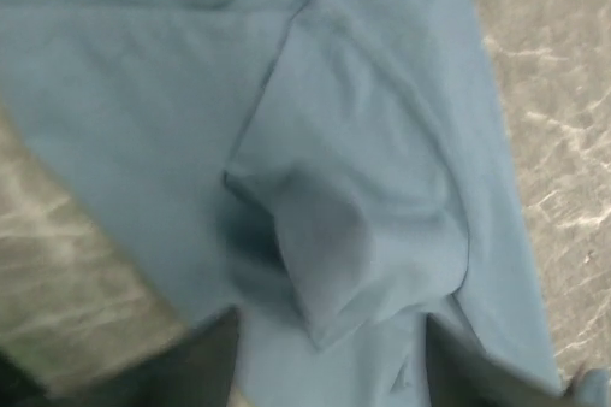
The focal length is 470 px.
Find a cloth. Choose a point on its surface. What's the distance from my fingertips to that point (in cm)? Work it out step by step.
Where the fingertips would meet: at (330, 320), depth ~ 14.9 cm
Cloth: at (283, 137), depth ~ 26.4 cm
Forward = object depth - fingertip depth = 26.4 - 14.9 = 11.5 cm
Right of the fingertips ~ -3.1 cm
Down from the fingertips ~ -8.9 cm
Straight-line distance = sqrt(forward**2 + right**2 + down**2) = sqrt(11.5**2 + (-3.1)**2 + (-8.9)**2) = 14.9 cm
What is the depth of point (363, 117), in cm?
28.8
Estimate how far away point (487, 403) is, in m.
0.08
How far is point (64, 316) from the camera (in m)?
0.23
